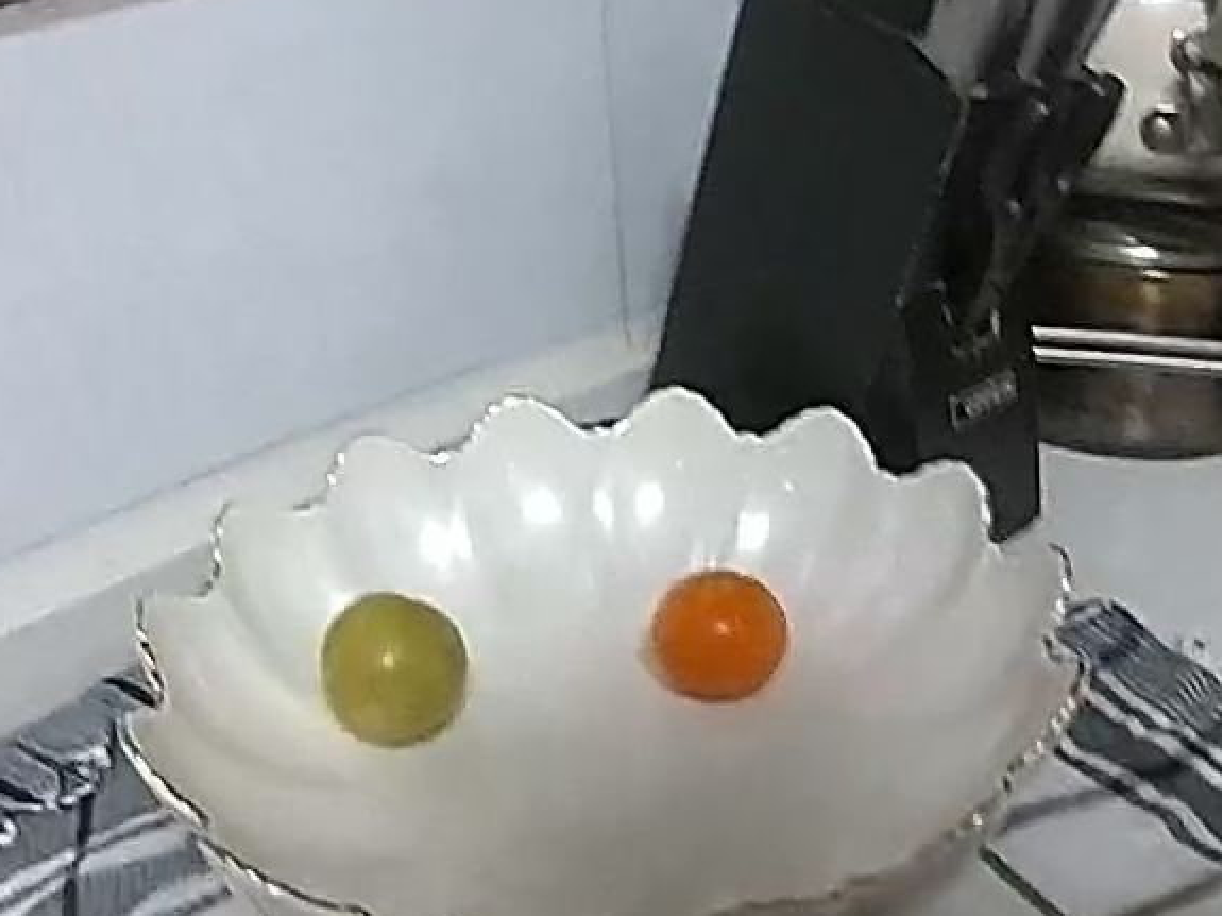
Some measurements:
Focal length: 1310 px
Operator: Is the green fruit at column 392, row 657 too wide to fit between gripper fingers opened all the way to 2 cm?
1: No
2: Yes
Robot: 2
Operator: If the robot picked up the green fruit at column 392, row 657, which horizontal direction would it need to carry it to reach the white scalloped ceramic bowl at column 591, row 829?
1: left
2: right
Robot: 2
Operator: To place the white scalloped ceramic bowl at column 591, row 829 at the green fruit at column 392, row 657, would a person move it down or up in the picture?
1: down
2: up
Robot: 2
